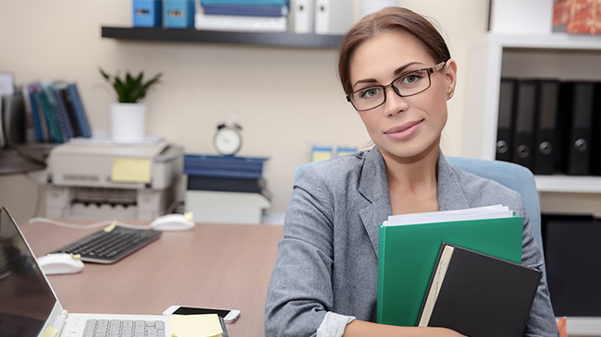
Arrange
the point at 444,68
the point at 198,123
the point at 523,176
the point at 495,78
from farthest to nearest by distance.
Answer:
the point at 198,123, the point at 495,78, the point at 523,176, the point at 444,68

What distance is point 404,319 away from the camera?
2.90 feet

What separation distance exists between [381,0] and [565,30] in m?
0.72

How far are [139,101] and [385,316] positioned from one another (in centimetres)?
189

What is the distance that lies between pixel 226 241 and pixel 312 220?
56 centimetres

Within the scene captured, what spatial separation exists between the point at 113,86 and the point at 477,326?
6.35 feet

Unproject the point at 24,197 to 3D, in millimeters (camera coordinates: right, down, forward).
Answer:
(-1298, 135, 2613)

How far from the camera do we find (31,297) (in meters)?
0.81

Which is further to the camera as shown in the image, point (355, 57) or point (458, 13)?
point (458, 13)

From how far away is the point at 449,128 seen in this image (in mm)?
2549

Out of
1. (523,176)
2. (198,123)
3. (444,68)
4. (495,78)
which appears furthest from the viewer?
(198,123)

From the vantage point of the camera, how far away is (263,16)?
2.28 metres

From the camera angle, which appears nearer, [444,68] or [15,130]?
[444,68]

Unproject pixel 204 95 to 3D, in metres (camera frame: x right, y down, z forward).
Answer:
(-0.44, -0.34, 2.56)

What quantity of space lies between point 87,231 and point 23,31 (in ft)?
4.74

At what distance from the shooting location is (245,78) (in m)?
2.55

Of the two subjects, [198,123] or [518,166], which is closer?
[518,166]

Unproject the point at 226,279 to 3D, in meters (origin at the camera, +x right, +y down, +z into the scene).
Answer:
(-0.16, 0.24, 1.20)

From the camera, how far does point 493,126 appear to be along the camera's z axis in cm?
214

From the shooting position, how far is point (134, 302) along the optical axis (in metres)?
1.05

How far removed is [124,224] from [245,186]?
0.67 m

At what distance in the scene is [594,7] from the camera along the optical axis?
81.6 inches

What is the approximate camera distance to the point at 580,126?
2.18 meters
